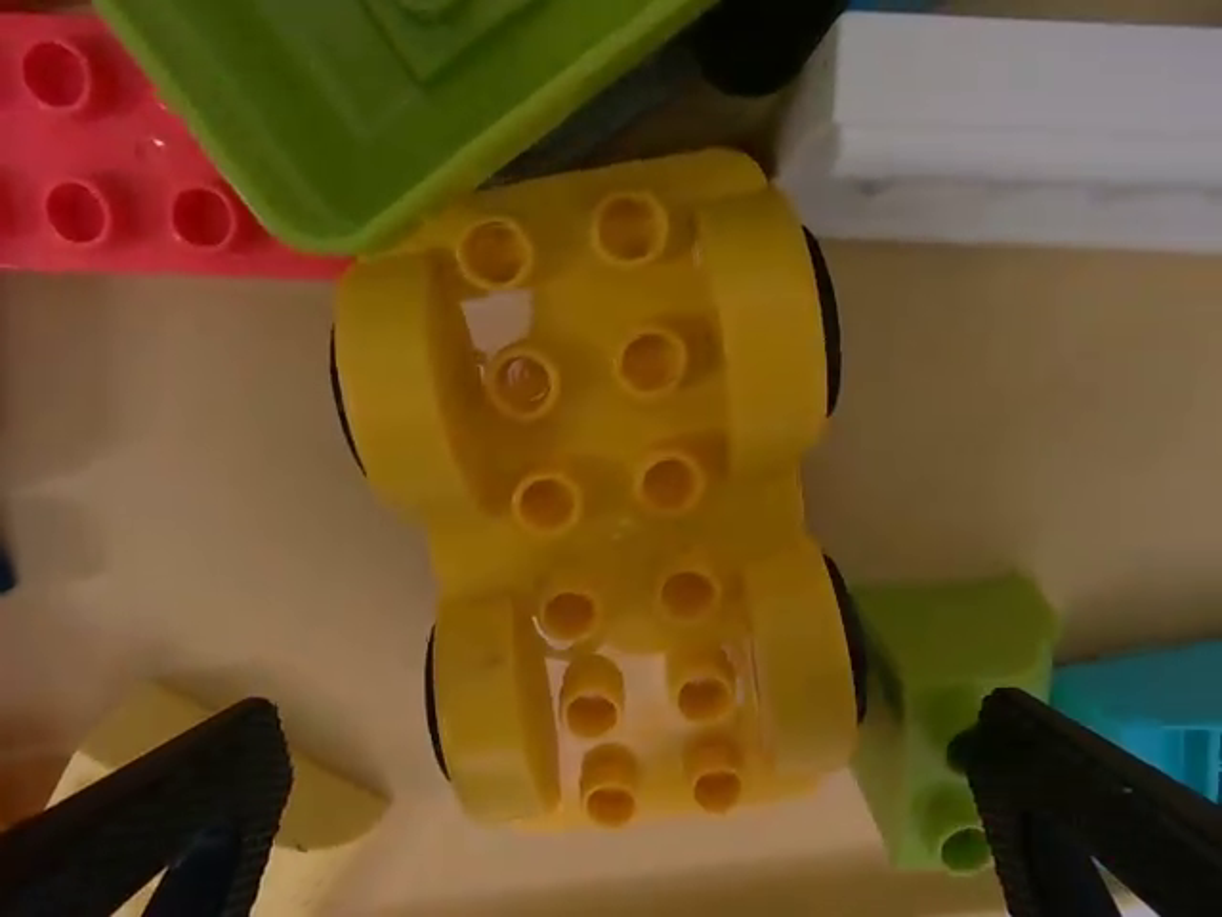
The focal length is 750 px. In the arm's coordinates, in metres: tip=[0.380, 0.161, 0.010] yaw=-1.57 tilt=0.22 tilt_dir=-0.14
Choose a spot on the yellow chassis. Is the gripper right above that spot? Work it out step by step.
Yellow chassis: at (623, 507)
Spot straight below the gripper: (628, 694)
Gap right in the picture ≈ -0.001 m
Gap up in the picture ≈ 0.028 m
Picture right, in the arm's axes = (cos(yaw), sin(yaw)) = (cos(-1.57), sin(-1.57)) = (0.001, -1.000)
Picture up, in the arm's axes = (-sin(yaw), cos(yaw)) = (1.000, 0.001)
Move = gap right * picture right + gap up * picture up = -0.001 * (0.001, -1.000) + 0.028 * (1.000, 0.001) = (0.028, 0.001) m
Target = tip + move = (0.380, 0.161) + (0.028, 0.001) = (0.408, 0.162) m
Length of the move = sqrt(0.028^2 + 0.001^2) = 0.028 m
Lined up (within 0.02 m)? 0.028 >= 0.02, so no
